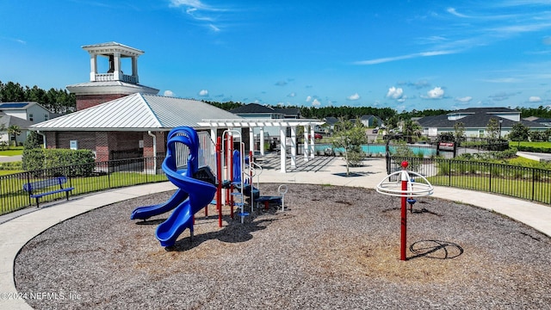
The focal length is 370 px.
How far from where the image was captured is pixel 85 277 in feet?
24.3

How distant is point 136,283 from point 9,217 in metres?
7.53

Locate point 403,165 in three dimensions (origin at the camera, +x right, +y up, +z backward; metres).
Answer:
(2.85, -0.24, -8.22)

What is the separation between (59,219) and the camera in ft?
38.3

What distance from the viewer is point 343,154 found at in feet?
109

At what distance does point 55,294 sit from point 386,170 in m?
19.7

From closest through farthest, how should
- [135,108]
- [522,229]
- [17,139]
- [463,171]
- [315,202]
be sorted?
[522,229]
[315,202]
[463,171]
[135,108]
[17,139]

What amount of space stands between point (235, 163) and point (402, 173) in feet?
21.2

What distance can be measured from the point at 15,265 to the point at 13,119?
6055 cm

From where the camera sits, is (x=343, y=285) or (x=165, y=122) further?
(x=165, y=122)

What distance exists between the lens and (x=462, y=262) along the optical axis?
8.11 m

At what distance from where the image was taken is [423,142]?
52.2m

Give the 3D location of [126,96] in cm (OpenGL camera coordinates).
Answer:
(-1161, 452, -2866)

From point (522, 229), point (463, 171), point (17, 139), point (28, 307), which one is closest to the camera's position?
point (28, 307)

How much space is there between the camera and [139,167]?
24.0m

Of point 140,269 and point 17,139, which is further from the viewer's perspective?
point 17,139

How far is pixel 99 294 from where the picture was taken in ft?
21.9

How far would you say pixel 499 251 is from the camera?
28.8 ft

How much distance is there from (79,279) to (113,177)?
47.2 ft

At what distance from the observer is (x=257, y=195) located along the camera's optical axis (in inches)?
513

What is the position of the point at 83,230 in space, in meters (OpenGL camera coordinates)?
(-5.57, -2.18, -10.67)

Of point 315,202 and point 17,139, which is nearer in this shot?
point 315,202

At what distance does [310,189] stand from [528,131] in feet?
176
